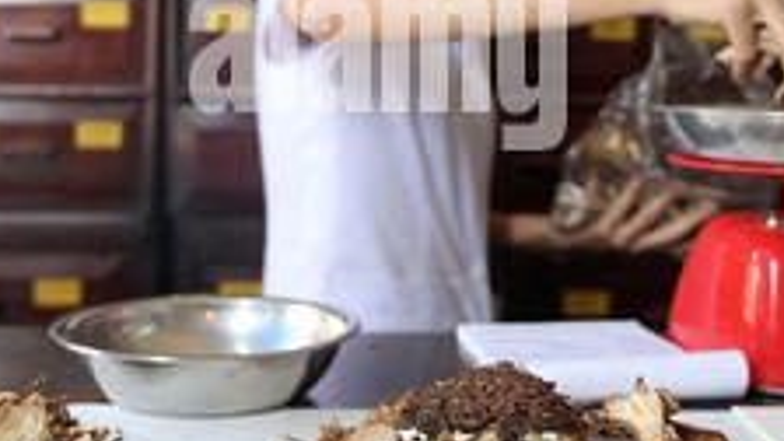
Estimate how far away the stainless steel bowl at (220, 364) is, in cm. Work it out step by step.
Opposite edges: (48, 333), (354, 333)
Real span ≈ 28.9 cm
Apparent span = 354 - 48 = 306 px
Focal length ≈ 1200 px
Depth = focal length * real span / apparent span = 1200 * 28.9 / 306 = 113.3 cm
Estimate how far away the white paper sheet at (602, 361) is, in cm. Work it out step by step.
Opposite edges: (460, 357), (748, 363)
Real span ≈ 28.1 cm
Apparent span = sqrt((748 - 460)^2 + (363 - 357)^2) = 288 px
Depth = focal length * real span / apparent span = 1200 * 28.1 / 288 = 117.1 cm
